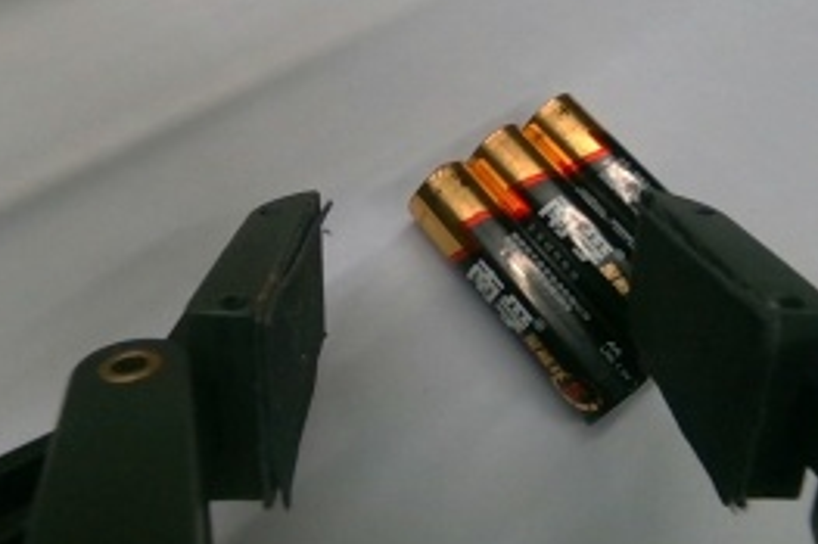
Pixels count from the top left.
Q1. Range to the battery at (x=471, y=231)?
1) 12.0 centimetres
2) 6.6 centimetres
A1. 1

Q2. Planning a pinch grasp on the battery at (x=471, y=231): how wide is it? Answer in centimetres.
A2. 1.2 centimetres

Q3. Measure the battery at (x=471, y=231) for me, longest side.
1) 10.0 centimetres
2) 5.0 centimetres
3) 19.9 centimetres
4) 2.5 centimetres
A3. 2

